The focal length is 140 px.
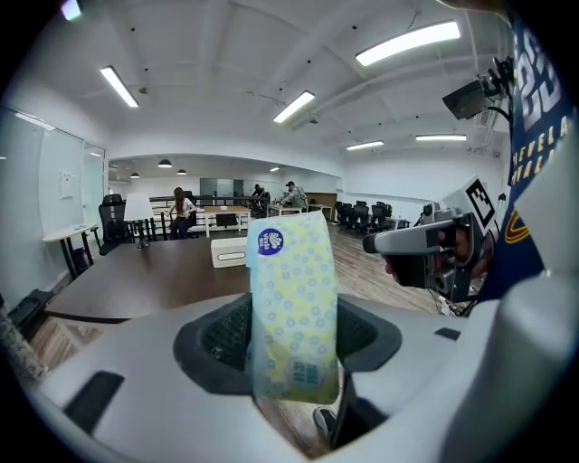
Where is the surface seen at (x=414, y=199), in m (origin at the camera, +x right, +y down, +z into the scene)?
(3.972, -0.945, 3.369)

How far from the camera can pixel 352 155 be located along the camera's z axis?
4928mm

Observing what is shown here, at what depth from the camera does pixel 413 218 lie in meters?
3.444

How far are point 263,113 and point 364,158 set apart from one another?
12.866ft

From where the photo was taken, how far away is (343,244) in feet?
10.743

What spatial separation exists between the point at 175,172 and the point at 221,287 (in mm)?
7545

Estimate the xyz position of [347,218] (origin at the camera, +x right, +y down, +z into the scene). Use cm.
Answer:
(198.8, -36.8, 441.2)

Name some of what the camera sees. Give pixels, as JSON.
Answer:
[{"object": "packet", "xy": [294, 307]}]

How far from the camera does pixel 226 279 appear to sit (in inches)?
19.37

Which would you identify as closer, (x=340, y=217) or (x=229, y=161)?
(x=340, y=217)

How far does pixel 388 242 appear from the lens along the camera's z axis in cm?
12.4

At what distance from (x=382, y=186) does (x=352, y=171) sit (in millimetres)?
1421

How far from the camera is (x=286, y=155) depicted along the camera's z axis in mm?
4028

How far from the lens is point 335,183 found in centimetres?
573.0

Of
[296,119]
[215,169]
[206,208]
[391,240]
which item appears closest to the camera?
[391,240]

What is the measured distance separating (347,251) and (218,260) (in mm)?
2768

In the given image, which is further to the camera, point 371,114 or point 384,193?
point 384,193

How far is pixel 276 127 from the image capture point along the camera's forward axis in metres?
3.611
